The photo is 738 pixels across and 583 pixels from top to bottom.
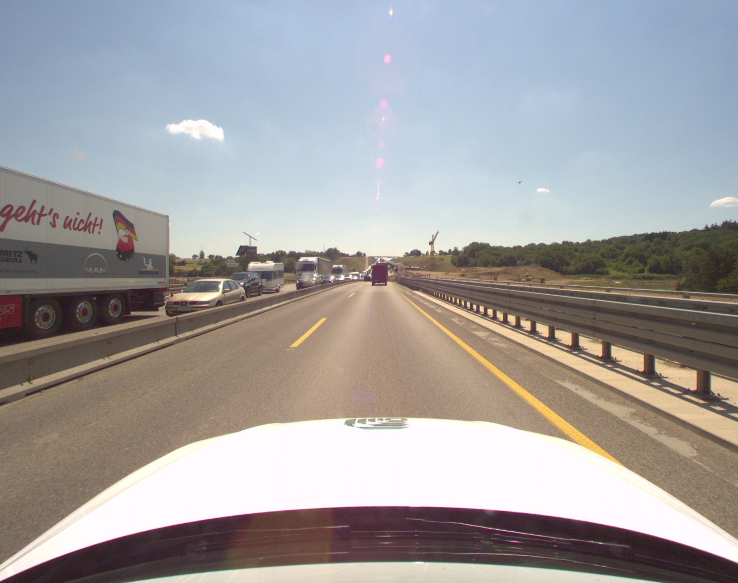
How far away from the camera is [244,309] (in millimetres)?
13753

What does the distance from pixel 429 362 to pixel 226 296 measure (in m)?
10.1

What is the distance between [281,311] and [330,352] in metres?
9.14

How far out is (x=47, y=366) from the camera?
18.0 feet

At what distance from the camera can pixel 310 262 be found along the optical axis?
172 feet

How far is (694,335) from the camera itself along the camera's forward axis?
438 cm

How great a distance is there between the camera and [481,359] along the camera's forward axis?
22.6 feet

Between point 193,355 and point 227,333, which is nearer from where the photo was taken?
point 193,355

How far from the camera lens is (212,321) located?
10.9 metres

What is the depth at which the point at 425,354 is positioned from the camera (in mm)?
7377

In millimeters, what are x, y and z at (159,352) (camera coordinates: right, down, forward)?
(-4260, 1202, 7987)

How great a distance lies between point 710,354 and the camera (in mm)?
4263

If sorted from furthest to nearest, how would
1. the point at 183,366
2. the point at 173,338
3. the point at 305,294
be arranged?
1. the point at 305,294
2. the point at 173,338
3. the point at 183,366

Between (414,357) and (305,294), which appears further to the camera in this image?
(305,294)

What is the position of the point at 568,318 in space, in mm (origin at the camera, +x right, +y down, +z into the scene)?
(3688, 476, 7196)

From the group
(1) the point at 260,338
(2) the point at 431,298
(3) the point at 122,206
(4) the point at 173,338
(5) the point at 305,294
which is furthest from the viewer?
(5) the point at 305,294

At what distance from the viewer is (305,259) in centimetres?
5262

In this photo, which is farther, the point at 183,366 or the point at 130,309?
the point at 130,309

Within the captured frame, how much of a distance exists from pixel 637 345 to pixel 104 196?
13.7 meters

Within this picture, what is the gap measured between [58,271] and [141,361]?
17.1 ft

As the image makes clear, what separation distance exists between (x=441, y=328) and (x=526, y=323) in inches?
97.1

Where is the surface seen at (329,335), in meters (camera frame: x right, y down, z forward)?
(-0.96, 1.07, 9.71)

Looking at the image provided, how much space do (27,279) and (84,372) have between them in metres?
5.09
